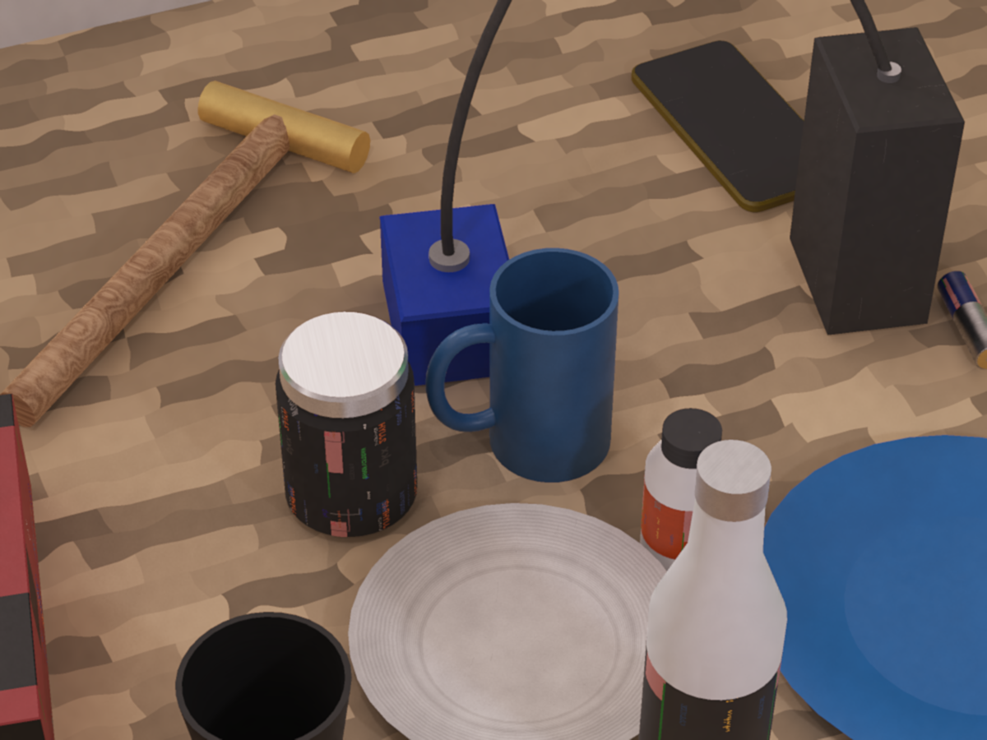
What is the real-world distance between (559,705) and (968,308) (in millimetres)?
363

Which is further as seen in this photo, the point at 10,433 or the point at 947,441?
the point at 947,441

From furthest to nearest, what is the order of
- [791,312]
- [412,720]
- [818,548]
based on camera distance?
[791,312] → [818,548] → [412,720]

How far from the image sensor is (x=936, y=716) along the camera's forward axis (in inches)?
44.17

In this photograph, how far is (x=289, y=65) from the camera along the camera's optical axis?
1505 mm

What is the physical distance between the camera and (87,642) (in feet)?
3.81

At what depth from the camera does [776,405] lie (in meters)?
1.28

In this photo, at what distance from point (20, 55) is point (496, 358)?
485 millimetres

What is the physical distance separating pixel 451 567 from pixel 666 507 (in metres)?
0.12

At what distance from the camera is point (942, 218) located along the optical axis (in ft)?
4.17

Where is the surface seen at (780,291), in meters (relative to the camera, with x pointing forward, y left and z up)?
(1.351, -0.169, 0.046)

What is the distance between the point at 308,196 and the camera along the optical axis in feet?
4.63

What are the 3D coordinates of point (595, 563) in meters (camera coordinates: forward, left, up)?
(1.187, -0.053, -0.100)

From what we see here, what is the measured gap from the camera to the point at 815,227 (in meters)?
1.32

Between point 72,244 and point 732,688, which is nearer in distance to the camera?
point 732,688

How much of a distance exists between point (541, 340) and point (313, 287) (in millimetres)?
228

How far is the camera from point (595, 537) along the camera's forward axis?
1.20m
